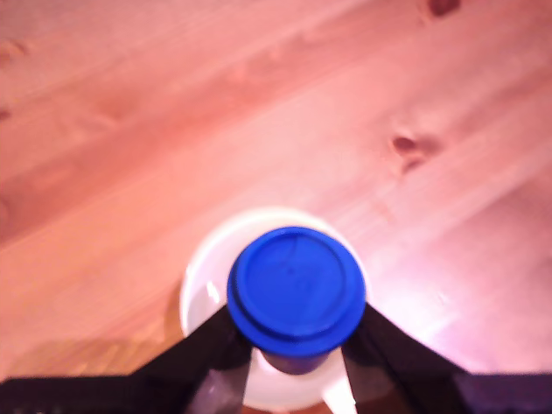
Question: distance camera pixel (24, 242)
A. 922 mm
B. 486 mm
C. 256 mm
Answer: C

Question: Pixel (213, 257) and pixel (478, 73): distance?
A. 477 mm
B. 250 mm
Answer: B

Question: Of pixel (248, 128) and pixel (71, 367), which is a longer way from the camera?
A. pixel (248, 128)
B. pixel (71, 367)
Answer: A

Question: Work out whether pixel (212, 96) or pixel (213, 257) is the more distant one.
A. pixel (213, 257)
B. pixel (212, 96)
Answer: B

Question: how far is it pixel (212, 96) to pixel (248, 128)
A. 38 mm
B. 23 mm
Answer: A

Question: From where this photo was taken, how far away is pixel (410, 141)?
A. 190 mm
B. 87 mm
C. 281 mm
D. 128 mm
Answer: C

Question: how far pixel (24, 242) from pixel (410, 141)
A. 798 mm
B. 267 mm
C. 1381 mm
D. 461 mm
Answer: B

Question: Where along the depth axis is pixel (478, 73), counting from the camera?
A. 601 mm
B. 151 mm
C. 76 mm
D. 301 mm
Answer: D

